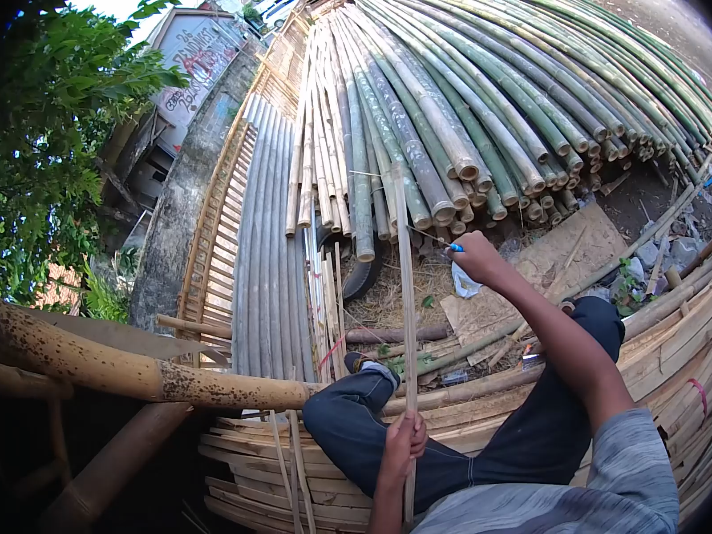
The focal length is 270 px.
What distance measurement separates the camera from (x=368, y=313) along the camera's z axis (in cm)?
167.2

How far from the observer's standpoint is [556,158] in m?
0.96

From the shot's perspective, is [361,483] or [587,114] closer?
[361,483]

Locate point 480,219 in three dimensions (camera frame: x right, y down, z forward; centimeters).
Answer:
(70.3, -26.6, 141.1)

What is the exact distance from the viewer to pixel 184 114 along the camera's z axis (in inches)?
182.63

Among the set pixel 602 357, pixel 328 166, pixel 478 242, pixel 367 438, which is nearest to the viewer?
pixel 602 357

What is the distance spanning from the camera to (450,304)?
143.5cm

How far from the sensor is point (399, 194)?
436 mm

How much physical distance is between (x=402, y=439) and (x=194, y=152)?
6206 mm

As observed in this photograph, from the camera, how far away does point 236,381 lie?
507mm

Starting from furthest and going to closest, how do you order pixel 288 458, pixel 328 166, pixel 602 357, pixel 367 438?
pixel 328 166 > pixel 288 458 > pixel 367 438 > pixel 602 357

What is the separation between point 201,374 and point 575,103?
1.67 m

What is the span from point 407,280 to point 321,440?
382mm

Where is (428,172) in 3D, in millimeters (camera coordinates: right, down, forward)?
(290, -378, 1026)

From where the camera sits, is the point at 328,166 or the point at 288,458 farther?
the point at 328,166

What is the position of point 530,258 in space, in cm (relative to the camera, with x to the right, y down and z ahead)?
(97.0, -4.2, 129.4)

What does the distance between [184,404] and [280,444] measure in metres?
0.52

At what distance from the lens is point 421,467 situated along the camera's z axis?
16.50 inches

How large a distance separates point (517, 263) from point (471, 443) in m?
1.17

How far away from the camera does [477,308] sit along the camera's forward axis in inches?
52.79

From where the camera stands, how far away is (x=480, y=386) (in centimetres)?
62.6

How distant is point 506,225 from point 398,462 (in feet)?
4.57

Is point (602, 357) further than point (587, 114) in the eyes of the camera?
No
